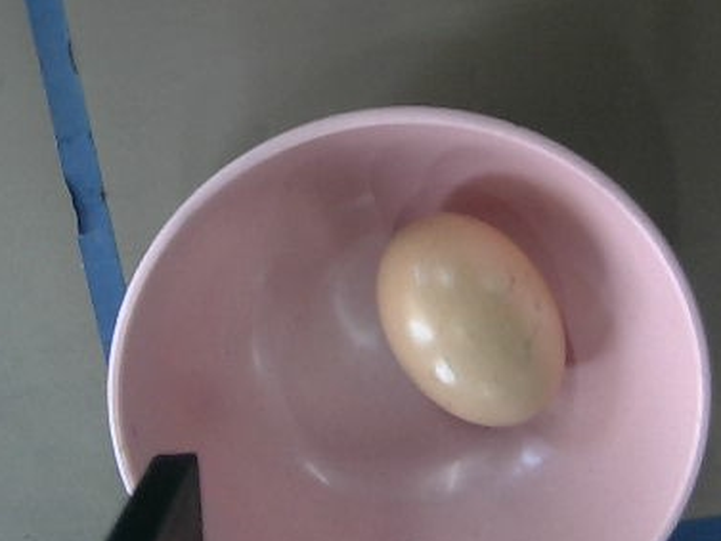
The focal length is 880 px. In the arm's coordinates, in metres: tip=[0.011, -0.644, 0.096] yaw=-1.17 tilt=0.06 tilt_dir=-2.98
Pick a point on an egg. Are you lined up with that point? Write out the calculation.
Egg: at (471, 320)
Going straight down, the gripper lands at: (450, 357)
Offset right in the image ~ 0.005 m
Offset up in the image ~ 0.009 m
Image right, in the arm's axes = (cos(yaw), sin(yaw)) = (cos(-1.17), sin(-1.17)) = (0.390, -0.921)
Image up, in the arm's axes = (-sin(yaw), cos(yaw)) = (0.921, 0.390)
Move = offset right * image right + offset up * image up = 0.005 * (0.390, -0.921) + 0.009 * (0.921, 0.390) = (0.010, -0.001) m
Goal = tip + move = (0.011, -0.644) + (0.010, -0.001) = (0.021, -0.645) m
Length of the move = sqrt(0.010**2 + (-0.001)**2) = 0.010 m
Lined up (within 0.02 m)? 0.010 < 0.02, so yes
